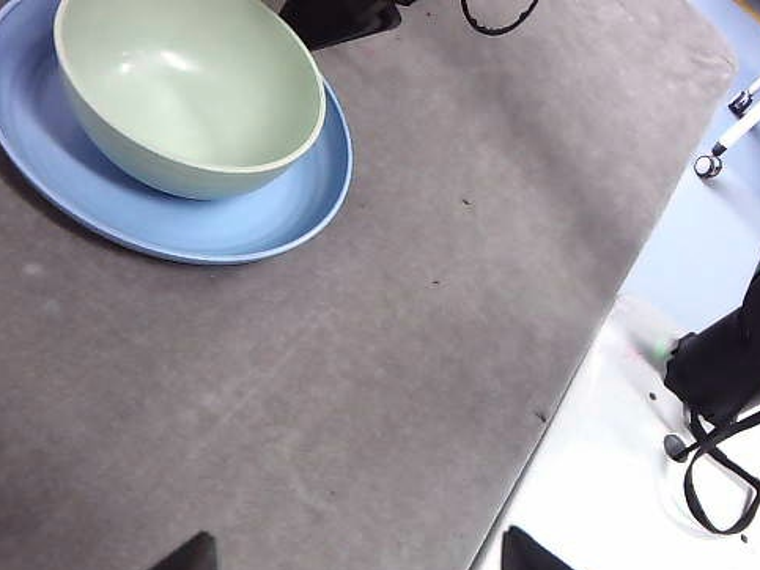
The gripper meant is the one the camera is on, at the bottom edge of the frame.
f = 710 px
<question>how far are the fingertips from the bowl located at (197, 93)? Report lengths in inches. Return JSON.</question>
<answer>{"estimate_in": 15.0}</answer>
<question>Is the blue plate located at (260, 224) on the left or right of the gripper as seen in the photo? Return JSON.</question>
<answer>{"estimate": "left"}</answer>
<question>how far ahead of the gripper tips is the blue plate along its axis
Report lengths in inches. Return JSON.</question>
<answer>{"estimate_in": 12.0}</answer>
